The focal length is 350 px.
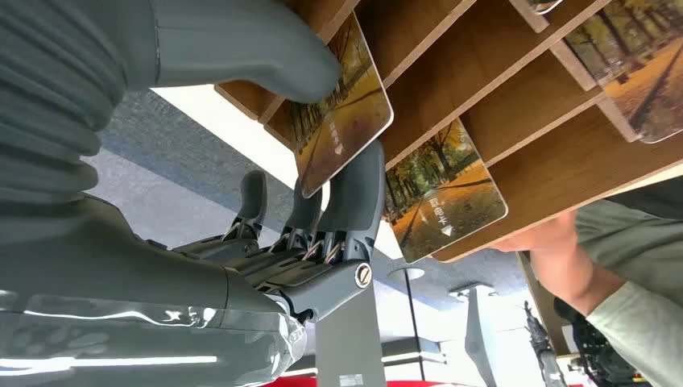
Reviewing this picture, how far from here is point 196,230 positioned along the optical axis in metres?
1.789

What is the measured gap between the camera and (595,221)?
666mm

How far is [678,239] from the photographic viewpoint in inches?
22.88

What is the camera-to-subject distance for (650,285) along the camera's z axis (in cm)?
60.4

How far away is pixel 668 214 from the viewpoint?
1.876ft

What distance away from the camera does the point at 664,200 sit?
55.3cm

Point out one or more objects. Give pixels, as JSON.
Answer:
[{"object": "rack", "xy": [499, 89]}]

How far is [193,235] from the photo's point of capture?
1792mm
